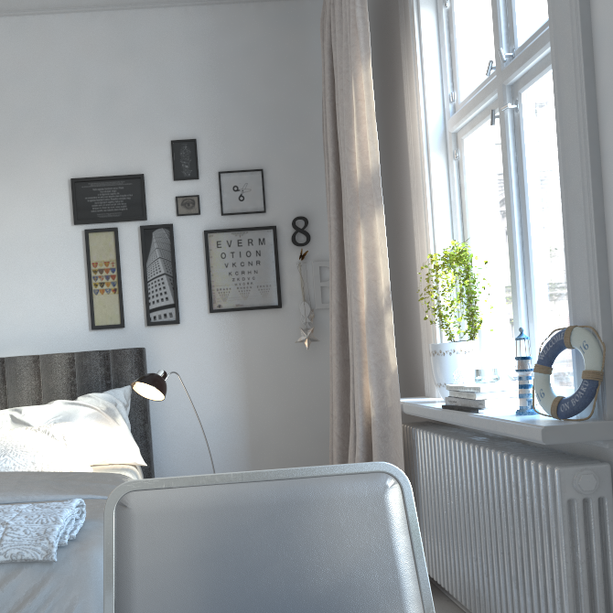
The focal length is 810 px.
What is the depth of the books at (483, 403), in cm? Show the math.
Endpoints: (443, 401), (534, 406)
Real span ≈ 27.4 cm
Apparent span = √((534 - 443)² + (406 - 401)²) = 91 px
Depth = focal length · real span / apparent span = 810 · 27.4 / 91 = 243.9 cm
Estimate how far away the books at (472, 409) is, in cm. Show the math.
Endpoints: (442, 408), (538, 411)
Real span ≈ 29.2 cm
Apparent span = √((538 - 442)² + (411 - 408)²) = 96 px
Depth = focal length · real span / apparent span = 810 · 29.2 / 96 = 246.4 cm
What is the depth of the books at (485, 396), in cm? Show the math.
Endpoints: (441, 396), (519, 396)
Real span ≈ 23.5 cm
Apparent span = 519 - 441 = 78 px
Depth = focal length · real span / apparent span = 810 · 23.5 / 78 = 244.0 cm
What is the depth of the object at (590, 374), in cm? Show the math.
Endpoints: (568, 326), (568, 418)
Real span ≈ 22.4 cm
Apparent span = 418 - 326 = 92 px
Depth = focal length · real span / apparent span = 810 · 22.4 / 92 = 197.2 cm
